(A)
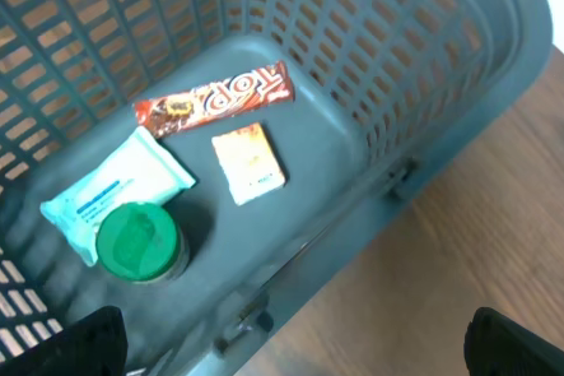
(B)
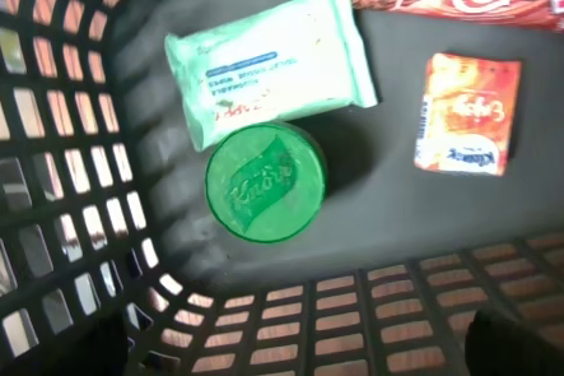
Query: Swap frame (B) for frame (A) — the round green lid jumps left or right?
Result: left
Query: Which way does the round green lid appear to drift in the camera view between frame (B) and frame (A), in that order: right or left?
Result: left
